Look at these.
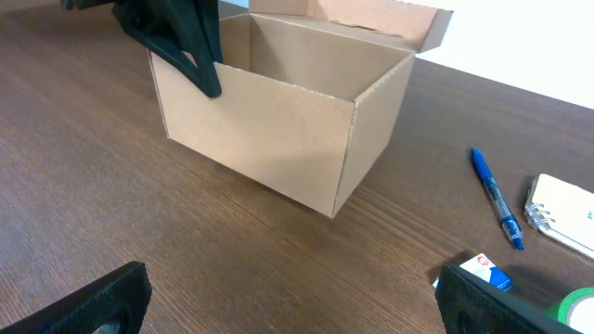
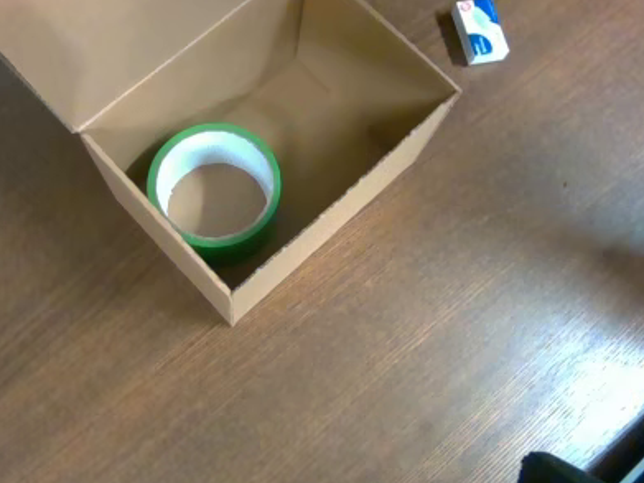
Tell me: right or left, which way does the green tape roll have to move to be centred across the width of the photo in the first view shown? left
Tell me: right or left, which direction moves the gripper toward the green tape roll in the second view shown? left
